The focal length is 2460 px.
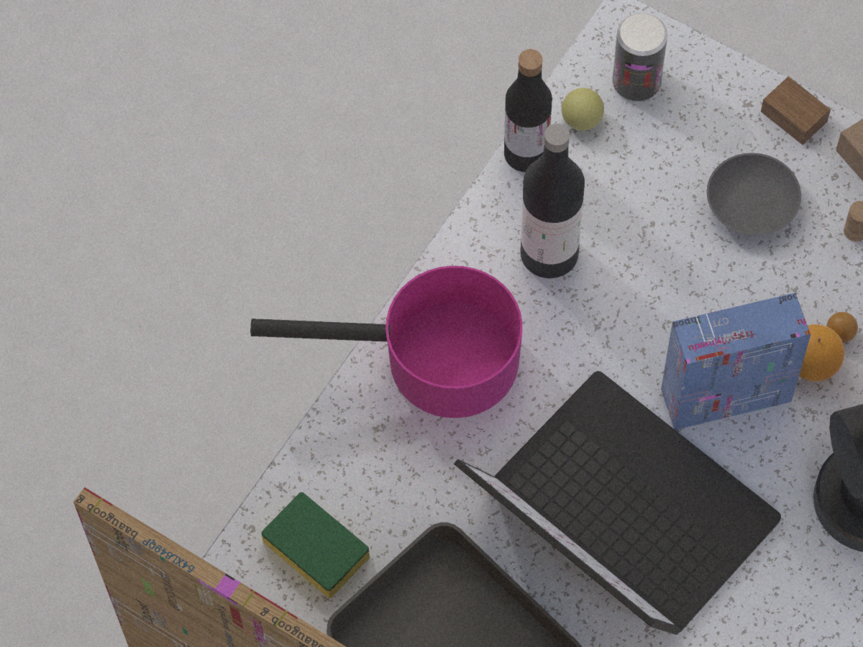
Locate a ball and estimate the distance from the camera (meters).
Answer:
[582,108], 3.234 meters

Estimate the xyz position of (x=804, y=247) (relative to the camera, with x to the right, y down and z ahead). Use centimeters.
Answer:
(48.5, -9.9, 319.8)

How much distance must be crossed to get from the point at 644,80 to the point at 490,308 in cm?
37.8

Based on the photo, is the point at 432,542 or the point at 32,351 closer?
the point at 432,542

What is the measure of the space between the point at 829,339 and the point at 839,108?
38.3 centimetres

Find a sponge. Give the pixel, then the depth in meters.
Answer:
(316,544), 2.991 meters

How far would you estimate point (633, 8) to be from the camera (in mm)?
3365

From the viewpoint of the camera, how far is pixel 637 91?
3272mm

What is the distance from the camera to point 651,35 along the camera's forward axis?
3201mm

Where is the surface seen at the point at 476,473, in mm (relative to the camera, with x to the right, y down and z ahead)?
(53, 175, 2874)

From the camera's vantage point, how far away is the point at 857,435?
282.5 centimetres

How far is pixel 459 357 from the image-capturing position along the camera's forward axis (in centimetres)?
313.0

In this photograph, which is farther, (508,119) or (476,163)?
(476,163)

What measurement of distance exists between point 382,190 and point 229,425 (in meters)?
0.512

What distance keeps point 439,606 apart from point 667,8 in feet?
5.848

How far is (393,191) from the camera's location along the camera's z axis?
14.093ft

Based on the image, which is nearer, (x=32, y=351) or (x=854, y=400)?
(x=854, y=400)

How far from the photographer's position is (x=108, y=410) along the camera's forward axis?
4.117 metres

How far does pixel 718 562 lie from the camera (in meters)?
2.993
